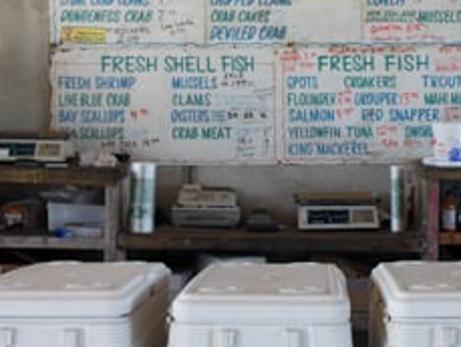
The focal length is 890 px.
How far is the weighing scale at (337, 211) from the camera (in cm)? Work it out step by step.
Edges: (296, 212), (379, 210)
Real size: about 38.8 cm
Apparent size = sqrt((379 - 296)^2 + (212 - 210)^2) = 83 px
Distance from the camera = focal length * real size / apparent size = 890 * 38.8 / 83 = 416.0 cm
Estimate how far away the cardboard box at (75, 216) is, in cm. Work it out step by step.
Edges: (46, 217), (104, 217)
Real size: about 27.0 cm
Apparent size = 104 - 46 = 58 px
Distance from the camera = focal length * real size / apparent size = 890 * 27.0 / 58 = 414.3 cm
